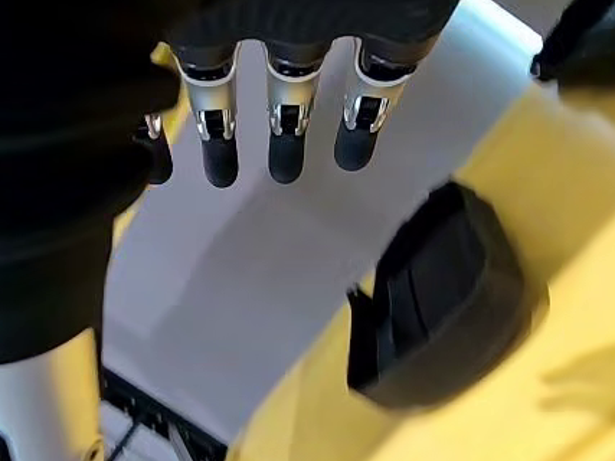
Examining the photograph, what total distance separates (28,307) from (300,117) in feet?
0.442

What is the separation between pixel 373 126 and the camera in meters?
0.173

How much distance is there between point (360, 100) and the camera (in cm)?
16.1

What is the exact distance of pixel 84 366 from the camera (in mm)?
69

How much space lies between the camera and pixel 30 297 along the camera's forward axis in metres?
0.056

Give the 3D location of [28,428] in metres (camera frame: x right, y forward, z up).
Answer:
(-0.044, 0.066, -0.031)

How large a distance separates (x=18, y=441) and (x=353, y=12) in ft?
0.297

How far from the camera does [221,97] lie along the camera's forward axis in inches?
6.45

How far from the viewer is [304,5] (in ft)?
0.261

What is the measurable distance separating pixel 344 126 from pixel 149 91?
0.126 m

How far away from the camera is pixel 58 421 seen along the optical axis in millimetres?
69

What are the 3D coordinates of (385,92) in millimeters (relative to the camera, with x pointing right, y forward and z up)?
(25, 157, 45)

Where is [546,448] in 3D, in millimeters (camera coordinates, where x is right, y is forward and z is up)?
(91, 178, -84)

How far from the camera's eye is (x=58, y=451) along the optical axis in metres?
0.071

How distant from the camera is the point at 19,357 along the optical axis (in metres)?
0.060

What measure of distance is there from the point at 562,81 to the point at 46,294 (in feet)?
1.503

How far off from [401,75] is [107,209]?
0.376 ft

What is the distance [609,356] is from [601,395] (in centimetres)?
1.7
